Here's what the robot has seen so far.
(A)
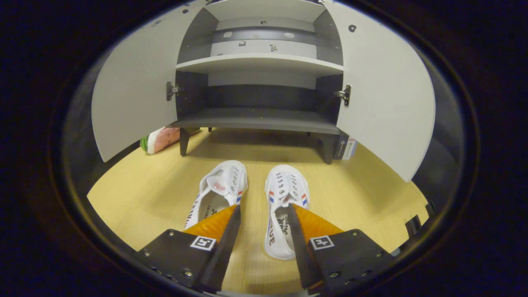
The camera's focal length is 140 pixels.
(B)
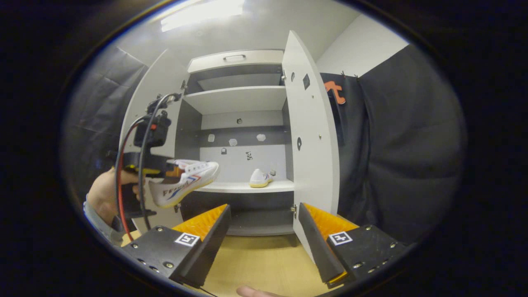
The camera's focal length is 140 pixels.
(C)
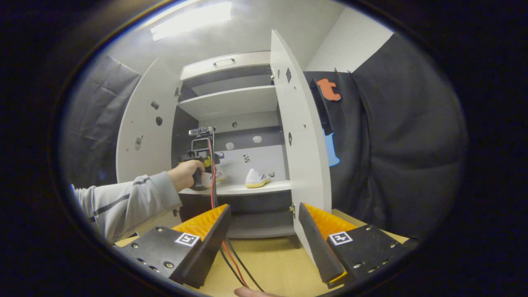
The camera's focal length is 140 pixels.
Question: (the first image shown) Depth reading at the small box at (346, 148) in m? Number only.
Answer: 0.386

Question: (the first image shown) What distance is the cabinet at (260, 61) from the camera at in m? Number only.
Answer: 0.286

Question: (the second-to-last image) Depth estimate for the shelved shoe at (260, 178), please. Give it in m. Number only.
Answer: 0.457

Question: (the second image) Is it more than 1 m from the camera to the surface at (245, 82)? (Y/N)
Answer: N.

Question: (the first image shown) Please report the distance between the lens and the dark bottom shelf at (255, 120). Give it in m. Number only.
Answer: 0.330

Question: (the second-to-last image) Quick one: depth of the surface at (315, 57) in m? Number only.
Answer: 1.611

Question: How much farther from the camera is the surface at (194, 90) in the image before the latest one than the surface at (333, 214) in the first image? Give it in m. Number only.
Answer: 0.364

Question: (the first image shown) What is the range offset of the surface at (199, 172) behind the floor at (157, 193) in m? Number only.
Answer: 0.094

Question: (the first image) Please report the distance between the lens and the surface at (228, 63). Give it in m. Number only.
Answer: 0.287

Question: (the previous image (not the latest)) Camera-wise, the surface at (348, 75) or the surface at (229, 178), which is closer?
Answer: surface at (229, 178)

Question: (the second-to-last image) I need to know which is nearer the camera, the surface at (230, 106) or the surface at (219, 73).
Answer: surface at (219, 73)

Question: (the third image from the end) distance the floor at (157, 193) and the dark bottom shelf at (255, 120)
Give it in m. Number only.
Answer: 0.326

